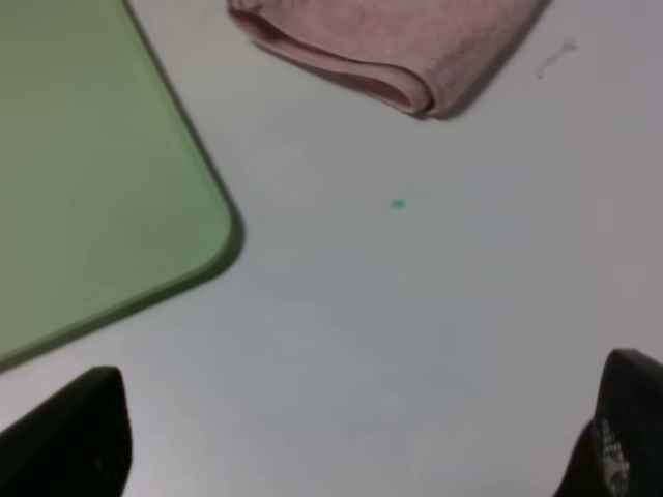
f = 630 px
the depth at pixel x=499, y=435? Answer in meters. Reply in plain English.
Measured from the camera, pixel x=499, y=435 is 0.319 meters away.
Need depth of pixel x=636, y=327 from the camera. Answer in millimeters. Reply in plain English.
The range from the camera to pixel x=636, y=327 is 340 millimeters.
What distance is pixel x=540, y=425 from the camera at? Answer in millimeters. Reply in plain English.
The range from the camera to pixel x=540, y=425 is 321 millimeters.
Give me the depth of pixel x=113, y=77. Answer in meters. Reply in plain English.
Measured from the camera, pixel x=113, y=77 is 0.432 meters away.
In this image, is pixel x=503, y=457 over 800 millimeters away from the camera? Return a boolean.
false
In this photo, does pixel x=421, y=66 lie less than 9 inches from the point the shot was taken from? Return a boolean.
false
